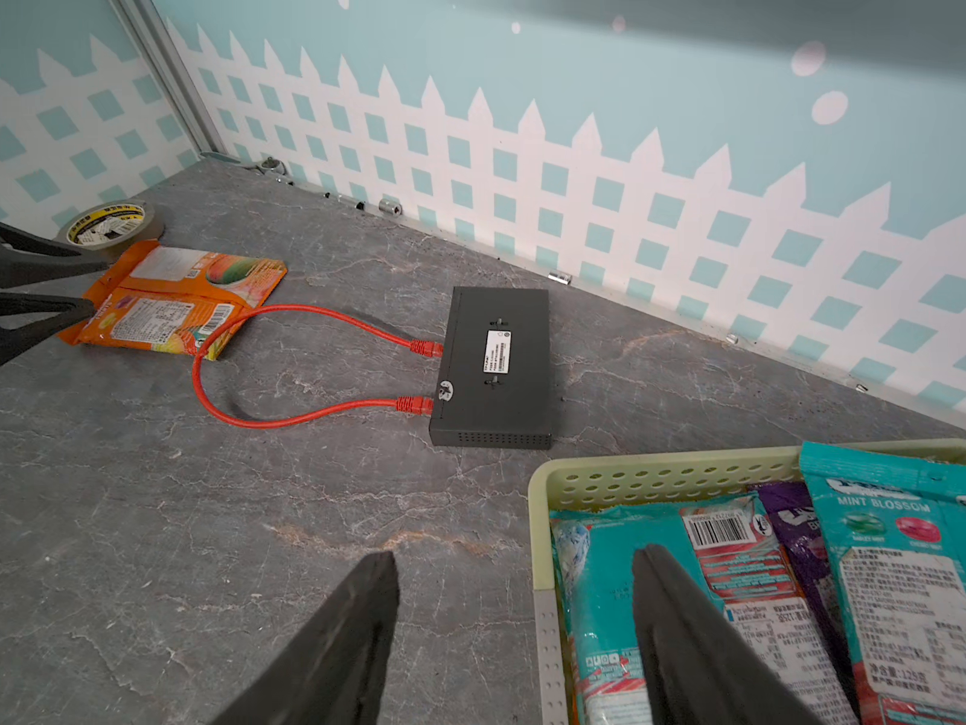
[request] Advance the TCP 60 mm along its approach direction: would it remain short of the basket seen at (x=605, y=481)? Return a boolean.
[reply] true
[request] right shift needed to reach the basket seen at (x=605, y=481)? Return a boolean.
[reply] true
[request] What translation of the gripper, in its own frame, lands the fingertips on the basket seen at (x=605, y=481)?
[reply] right: 57 mm, then down: 100 mm, then forward: 138 mm
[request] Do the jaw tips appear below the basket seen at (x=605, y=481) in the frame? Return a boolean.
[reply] true
